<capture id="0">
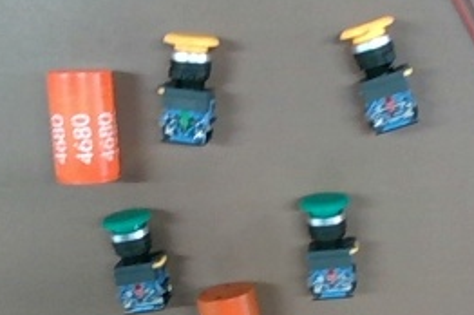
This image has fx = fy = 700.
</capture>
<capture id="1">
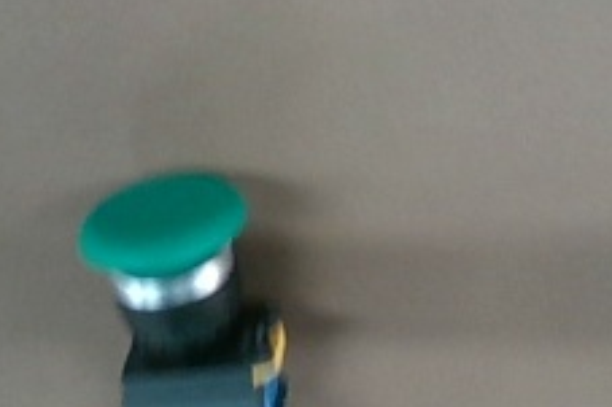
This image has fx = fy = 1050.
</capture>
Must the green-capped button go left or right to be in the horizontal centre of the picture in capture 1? right
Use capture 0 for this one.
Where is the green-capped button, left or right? right
